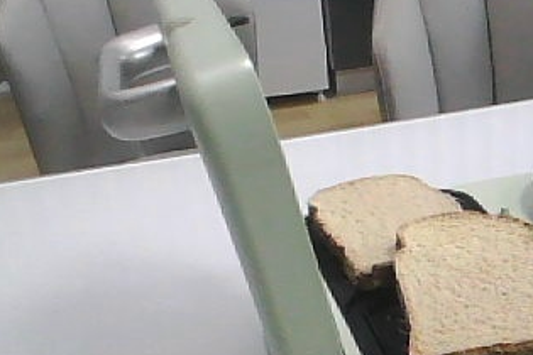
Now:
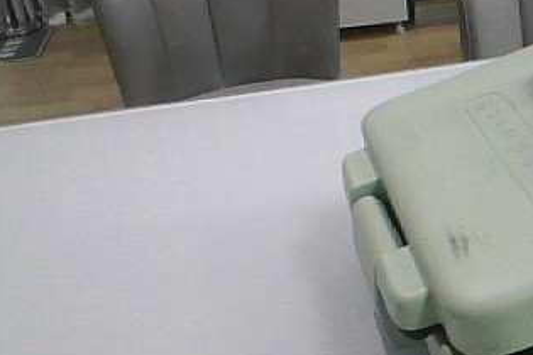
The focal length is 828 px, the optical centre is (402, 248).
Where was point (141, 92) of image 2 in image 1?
[57, 162]
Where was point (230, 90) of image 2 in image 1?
[151, 159]
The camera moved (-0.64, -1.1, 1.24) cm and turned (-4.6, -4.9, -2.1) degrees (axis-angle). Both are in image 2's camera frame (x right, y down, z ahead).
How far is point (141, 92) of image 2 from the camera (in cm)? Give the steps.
Match in image 1: (57, 162)
Lens distortion: small
With the camera's turn undone = (57, 162) rotated by (4.6, 4.9, 2.1) degrees = (138, 87)
Disparity in y = 87 − 92 = -5 px, too small to triangulate
Depth ≈ 159.0 cm
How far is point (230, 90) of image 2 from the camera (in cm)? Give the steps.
Match in image 1: (151, 159)
Lens distortion: small
With the camera's turn undone = (151, 159) rotated by (4.6, 4.9, 2.1) degrees = (229, 86)
Disparity in y = 86 − 90 = -4 px, too small to triangulate
Depth ≈ 173.1 cm
